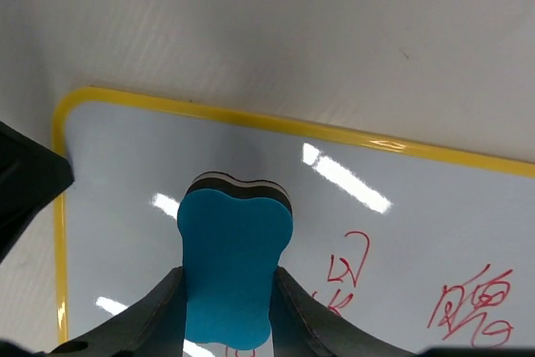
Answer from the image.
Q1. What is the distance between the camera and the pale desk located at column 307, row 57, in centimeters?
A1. 15.8 centimeters.

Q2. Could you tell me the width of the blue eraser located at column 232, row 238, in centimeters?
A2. 3.6 centimeters.

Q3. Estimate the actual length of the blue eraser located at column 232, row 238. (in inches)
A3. 2.7 inches.

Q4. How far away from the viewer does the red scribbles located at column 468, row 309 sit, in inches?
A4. 7.9 inches.

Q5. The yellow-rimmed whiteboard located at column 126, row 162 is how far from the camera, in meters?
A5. 0.180 meters.

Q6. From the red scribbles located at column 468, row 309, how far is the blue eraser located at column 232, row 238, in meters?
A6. 0.148 meters.

